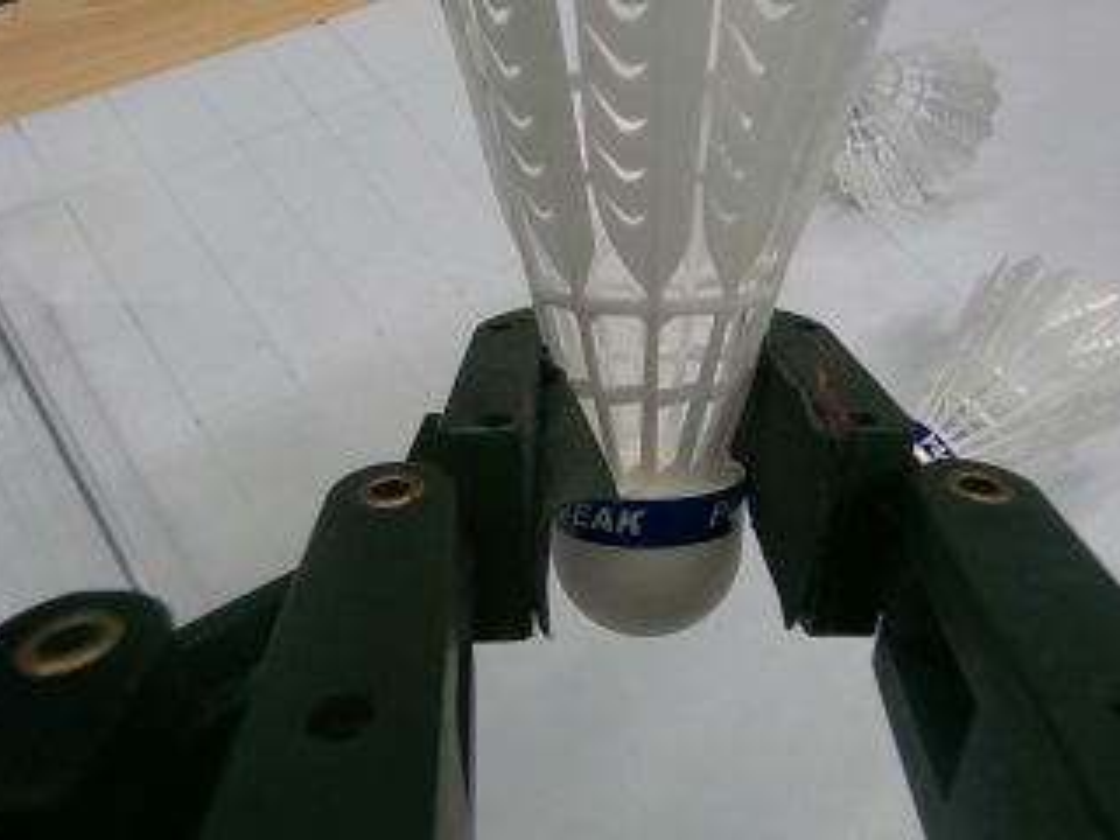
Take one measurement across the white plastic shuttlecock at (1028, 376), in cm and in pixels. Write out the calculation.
Real size ≈ 5.5 cm
Edge pixels: (995, 270), (1050, 447)
Size in the image = √((1050 - 995)² + (447 - 270)²) = 185 px
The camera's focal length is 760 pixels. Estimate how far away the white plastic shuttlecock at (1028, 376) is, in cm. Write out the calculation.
Distance = focal length · real size / size in the image = 760 · 5.5 / 185 = 22.6 cm
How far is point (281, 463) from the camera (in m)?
0.218
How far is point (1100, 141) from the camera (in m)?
0.333
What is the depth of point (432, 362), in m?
0.241
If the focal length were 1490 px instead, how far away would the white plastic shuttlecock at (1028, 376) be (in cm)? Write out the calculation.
Distance = focal length · real size / size in the image = 1490 · 5.5 / 185 = 44.3 cm
